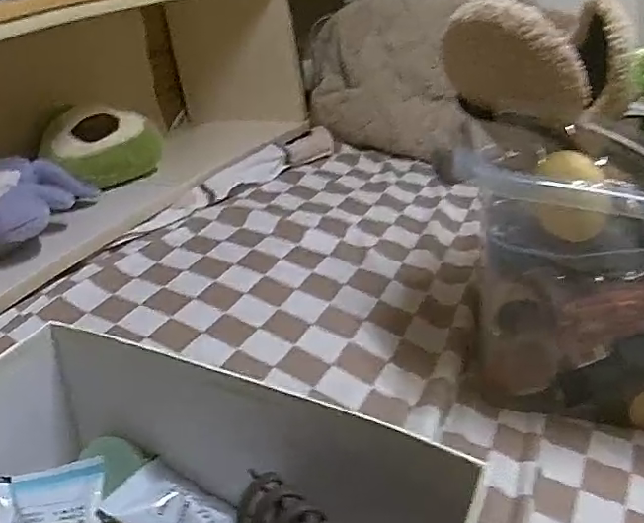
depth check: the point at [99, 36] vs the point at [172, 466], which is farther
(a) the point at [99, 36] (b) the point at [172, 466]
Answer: (a)
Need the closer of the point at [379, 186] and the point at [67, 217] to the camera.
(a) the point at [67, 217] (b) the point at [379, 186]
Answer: (a)
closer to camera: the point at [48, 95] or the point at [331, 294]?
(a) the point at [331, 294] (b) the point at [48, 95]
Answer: (a)
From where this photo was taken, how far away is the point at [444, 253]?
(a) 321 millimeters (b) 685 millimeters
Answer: (b)
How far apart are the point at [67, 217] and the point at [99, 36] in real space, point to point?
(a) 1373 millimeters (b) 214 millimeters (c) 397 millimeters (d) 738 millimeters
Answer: (c)
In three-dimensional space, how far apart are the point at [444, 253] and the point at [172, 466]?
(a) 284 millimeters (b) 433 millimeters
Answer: (b)
